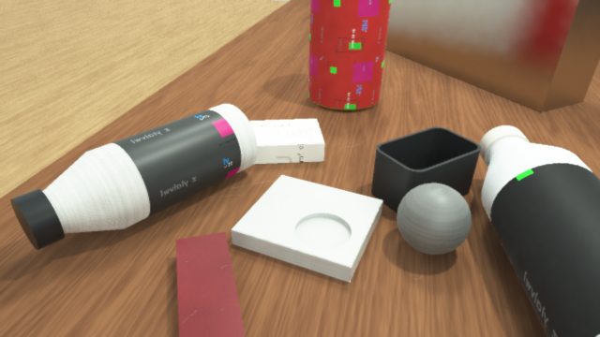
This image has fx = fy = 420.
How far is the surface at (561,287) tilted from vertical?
~22°

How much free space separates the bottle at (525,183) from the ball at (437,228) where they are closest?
~1.2 cm

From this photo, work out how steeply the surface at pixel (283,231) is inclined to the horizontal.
~0°

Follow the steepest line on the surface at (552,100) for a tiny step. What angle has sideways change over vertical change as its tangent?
~0°

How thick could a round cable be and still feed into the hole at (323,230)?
~3.3 cm

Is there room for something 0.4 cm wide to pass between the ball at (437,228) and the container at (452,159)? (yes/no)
yes

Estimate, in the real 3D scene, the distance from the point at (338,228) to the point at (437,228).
~5.7 cm

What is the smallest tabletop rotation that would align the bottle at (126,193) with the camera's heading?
~42°

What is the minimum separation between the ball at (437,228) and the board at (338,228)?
~1.4 cm

